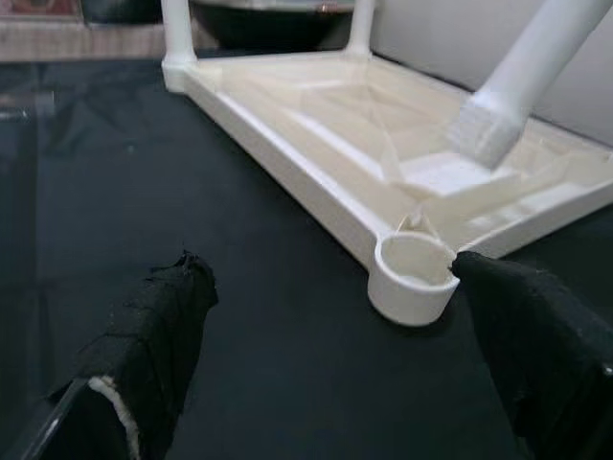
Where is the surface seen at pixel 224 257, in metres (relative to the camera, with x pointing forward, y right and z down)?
(0.262, -0.057, 0.016)

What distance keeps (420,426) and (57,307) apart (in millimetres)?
205

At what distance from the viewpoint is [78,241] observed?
0.267 meters

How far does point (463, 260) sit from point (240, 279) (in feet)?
0.555

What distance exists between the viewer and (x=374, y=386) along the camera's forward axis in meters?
0.192

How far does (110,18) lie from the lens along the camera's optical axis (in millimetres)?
893

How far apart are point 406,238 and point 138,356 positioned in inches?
7.77

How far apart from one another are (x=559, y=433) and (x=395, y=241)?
0.176 metres

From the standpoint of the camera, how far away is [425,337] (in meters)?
0.217

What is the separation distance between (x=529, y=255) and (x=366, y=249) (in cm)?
12.6

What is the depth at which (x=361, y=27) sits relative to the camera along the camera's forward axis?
2.155ft

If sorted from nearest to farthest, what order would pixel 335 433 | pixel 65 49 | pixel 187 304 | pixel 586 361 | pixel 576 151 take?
pixel 586 361
pixel 187 304
pixel 335 433
pixel 576 151
pixel 65 49

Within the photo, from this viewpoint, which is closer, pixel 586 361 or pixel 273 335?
pixel 586 361

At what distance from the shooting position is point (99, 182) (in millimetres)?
328

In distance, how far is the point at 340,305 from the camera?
0.233 metres

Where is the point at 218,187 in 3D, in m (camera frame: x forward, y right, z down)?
(0.332, -0.077, -0.039)

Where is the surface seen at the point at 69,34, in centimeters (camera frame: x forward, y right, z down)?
(87.2, -54.3, -45.4)

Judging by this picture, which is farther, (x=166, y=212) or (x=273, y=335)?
(x=166, y=212)

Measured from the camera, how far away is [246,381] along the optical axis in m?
0.189

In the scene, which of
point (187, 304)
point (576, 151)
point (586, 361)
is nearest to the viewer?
point (586, 361)

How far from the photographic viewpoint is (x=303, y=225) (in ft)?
0.959

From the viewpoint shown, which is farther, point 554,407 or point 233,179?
point 233,179
